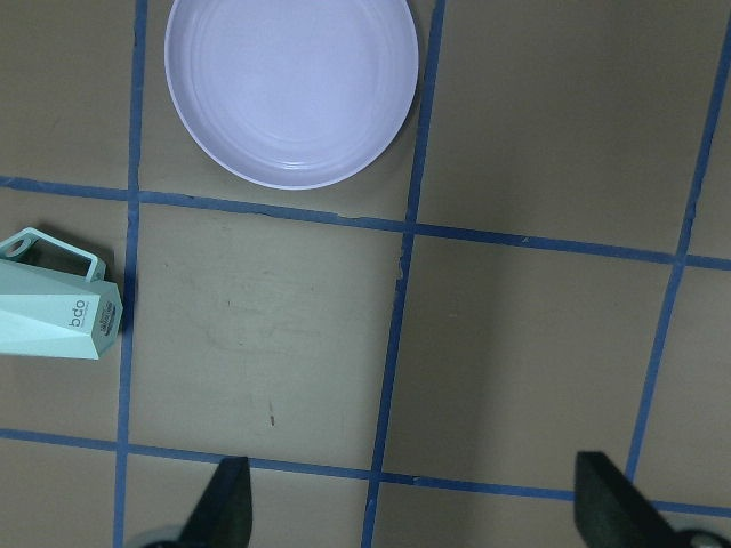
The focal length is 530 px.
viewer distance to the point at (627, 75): 441 mm
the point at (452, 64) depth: 439 mm
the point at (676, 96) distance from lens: 444 mm
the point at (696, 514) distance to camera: 513 mm
